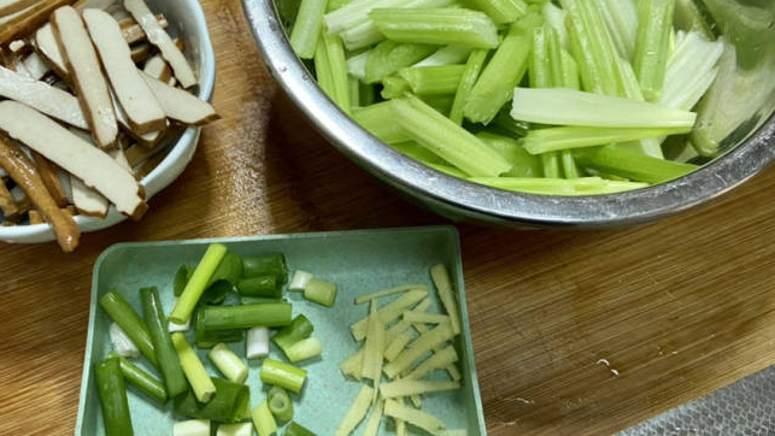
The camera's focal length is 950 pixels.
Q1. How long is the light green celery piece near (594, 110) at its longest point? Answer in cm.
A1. about 6.0 centimetres

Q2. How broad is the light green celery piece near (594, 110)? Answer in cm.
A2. about 1.1 centimetres

